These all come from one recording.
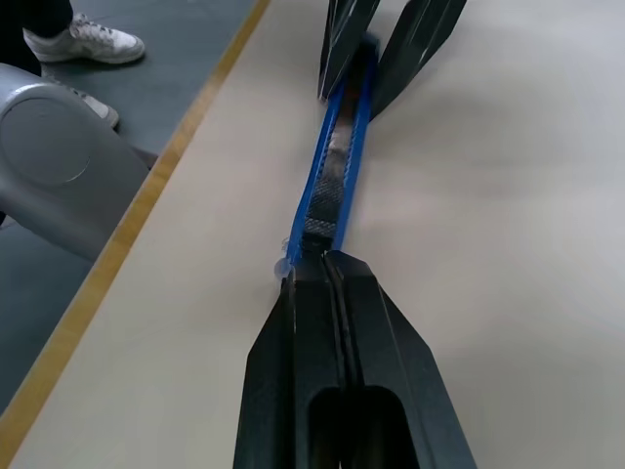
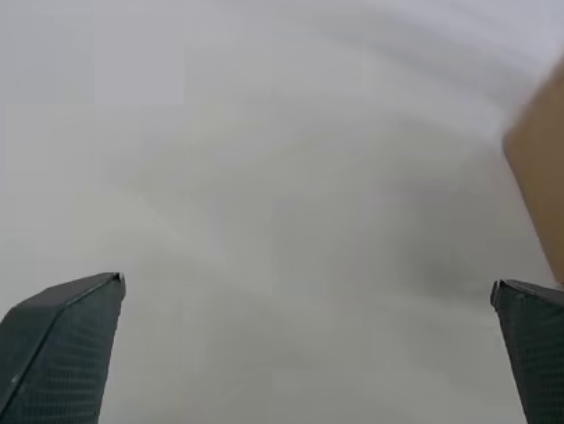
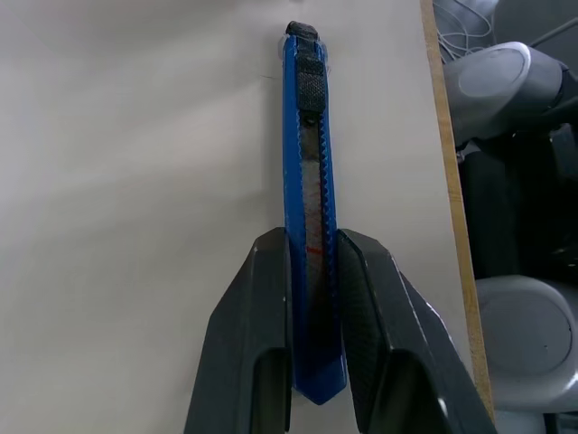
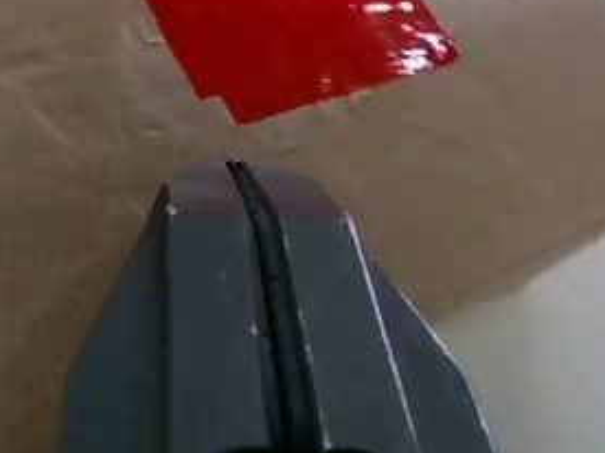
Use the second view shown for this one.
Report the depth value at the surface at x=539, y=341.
Roughly 8.5 cm.
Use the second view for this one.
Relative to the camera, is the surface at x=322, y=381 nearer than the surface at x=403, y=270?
Yes.
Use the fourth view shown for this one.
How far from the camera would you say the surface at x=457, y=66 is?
Roughly 12.9 cm.
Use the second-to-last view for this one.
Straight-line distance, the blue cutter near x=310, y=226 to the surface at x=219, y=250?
Roughly 2.6 cm.
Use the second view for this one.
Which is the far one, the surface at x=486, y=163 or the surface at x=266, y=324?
The surface at x=486, y=163.
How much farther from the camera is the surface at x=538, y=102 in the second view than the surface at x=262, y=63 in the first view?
7.0 cm.
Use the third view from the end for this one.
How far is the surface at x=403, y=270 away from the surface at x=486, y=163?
Roughly 7.6 cm.
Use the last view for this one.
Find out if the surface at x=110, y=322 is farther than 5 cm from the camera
Yes.
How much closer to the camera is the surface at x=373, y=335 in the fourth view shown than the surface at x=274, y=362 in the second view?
5.4 cm.
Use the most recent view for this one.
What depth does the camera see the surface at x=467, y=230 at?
Roughly 11.8 cm.
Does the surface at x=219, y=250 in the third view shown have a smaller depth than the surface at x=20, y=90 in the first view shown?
Yes.
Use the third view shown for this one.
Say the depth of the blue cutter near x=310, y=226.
Roughly 9.5 cm.
